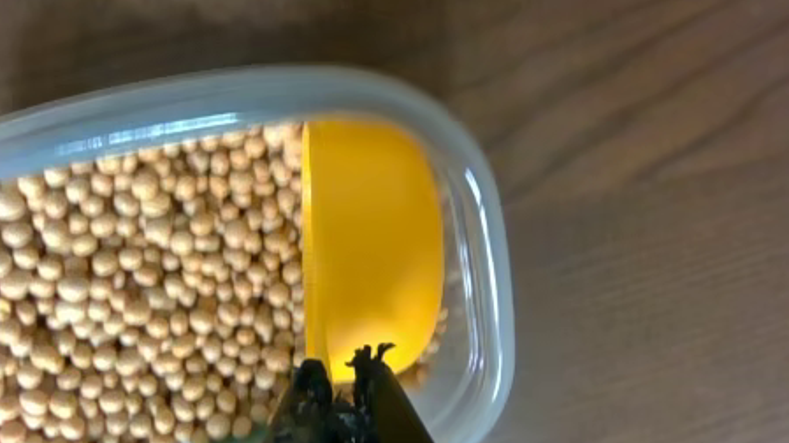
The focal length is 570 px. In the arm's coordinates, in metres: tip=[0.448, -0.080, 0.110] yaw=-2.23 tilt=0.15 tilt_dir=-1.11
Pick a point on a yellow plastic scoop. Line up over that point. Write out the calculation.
Yellow plastic scoop: pixel (373, 206)
Spot straight below the gripper: (317, 281)
Gap right in the image ≈ 0.015 m
Gap up in the image ≈ 0.019 m
Image right, in the arm's axes = (cos(yaw), sin(yaw)) = (cos(-2.23), sin(-2.23)) = (-0.612, -0.790)
Image up, in the arm's axes = (-sin(yaw), cos(yaw)) = (0.790, -0.612)
Move = gap right · image right + gap up · image up = 0.015 · (-0.612, -0.790) + 0.019 · (0.790, -0.612) = (0.006, -0.023) m
Target = tip + move = (0.448, -0.080) + (0.006, -0.023) = (0.454, -0.103) m
Distance to move = √(0.006² + (-0.023)²) = 0.024 m
Already lined up (within 0.02 m)? 0.024 ≥ 0.02, so no
